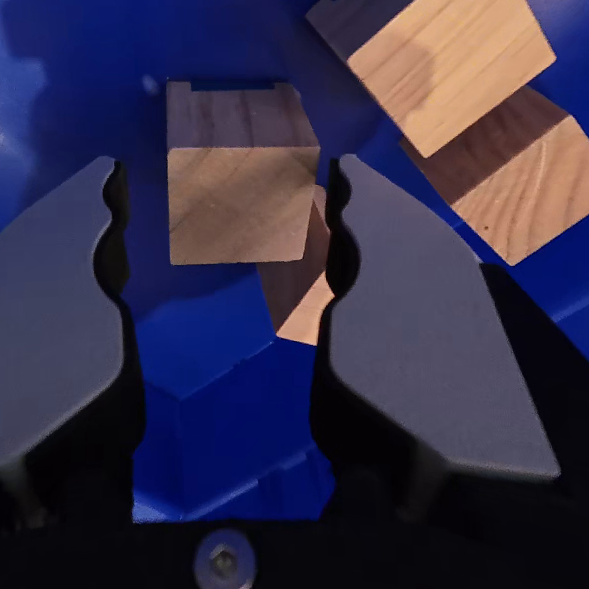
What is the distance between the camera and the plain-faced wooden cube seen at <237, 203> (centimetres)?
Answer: Around 13.9 centimetres
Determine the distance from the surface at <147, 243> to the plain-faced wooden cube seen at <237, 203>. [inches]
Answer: Around 2.6 inches
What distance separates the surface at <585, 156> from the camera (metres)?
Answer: Around 0.154 metres
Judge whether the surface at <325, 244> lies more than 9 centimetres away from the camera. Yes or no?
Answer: Yes
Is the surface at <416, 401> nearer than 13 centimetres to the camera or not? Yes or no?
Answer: Yes
